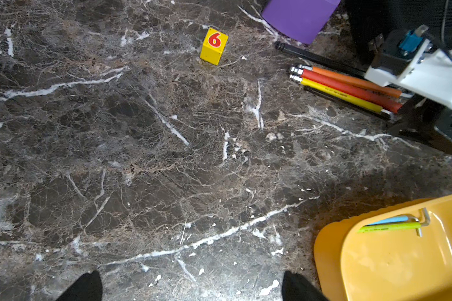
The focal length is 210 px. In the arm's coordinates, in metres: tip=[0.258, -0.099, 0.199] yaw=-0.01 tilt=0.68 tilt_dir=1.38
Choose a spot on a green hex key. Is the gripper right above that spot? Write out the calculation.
Green hex key: pixel (387, 228)
Where the gripper would land: (175, 234)
Gap right in the picture ≈ 0.299 m
Gap up in the picture ≈ 0.002 m
Picture right, in the arm's axes = (cos(yaw), sin(yaw)) = (cos(-0.01), sin(-0.01)) = (1.000, -0.010)
Picture up, in the arm's axes = (-sin(yaw), cos(yaw)) = (0.010, 1.000)
Move = gap right × picture right + gap up × picture up = 0.299 × (1.000, -0.010) + 0.002 × (0.010, 1.000) = (0.299, -0.001) m
Goal = tip + move = (0.258, -0.099) + (0.299, -0.001) = (0.557, -0.100) m
Length of the move = √(0.299² + (-0.001)²) = 0.299 m
Lined up (within 0.02 m)? 0.299 ≥ 0.02, so no
